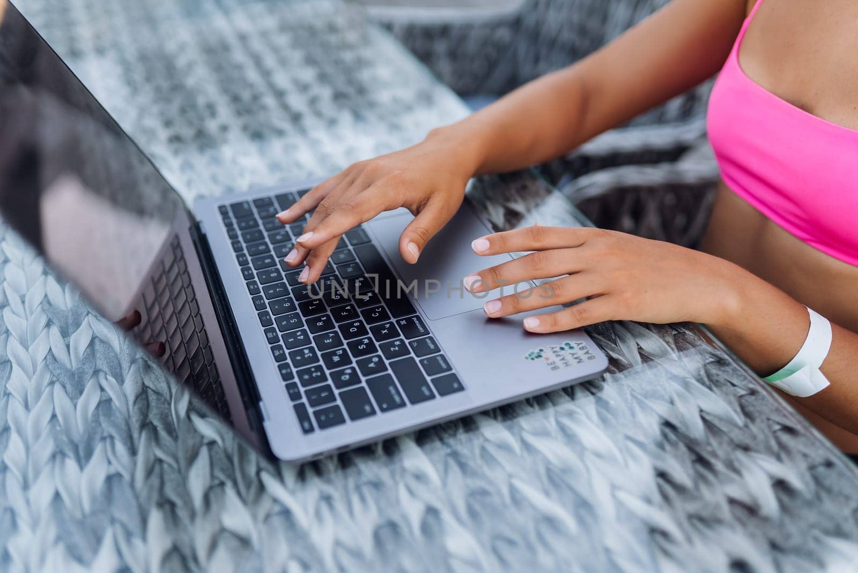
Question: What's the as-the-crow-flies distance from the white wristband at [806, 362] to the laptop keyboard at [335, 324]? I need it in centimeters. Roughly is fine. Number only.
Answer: 31

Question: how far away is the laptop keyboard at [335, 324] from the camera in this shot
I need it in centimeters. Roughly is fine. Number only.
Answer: 56

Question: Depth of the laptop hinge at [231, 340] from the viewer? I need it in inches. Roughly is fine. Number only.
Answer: 22

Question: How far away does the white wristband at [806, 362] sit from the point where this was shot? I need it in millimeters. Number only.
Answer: 565

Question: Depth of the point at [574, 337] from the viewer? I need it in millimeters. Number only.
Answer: 539

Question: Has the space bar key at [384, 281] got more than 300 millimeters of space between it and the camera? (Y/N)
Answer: Y

